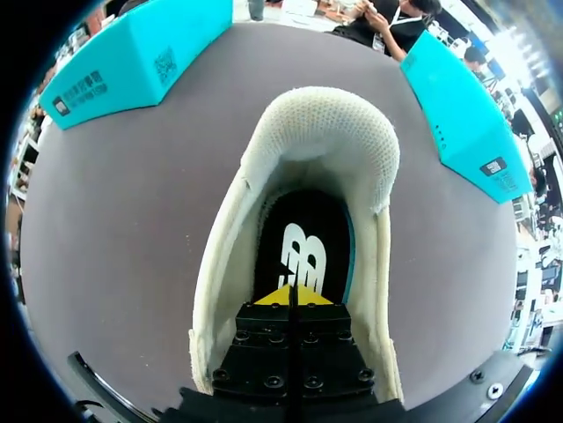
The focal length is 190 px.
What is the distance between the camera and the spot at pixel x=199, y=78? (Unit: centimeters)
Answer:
approximately 17.3 centimeters
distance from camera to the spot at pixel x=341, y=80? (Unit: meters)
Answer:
approximately 0.214 meters
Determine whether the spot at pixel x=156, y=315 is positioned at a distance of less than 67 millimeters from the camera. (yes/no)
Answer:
no
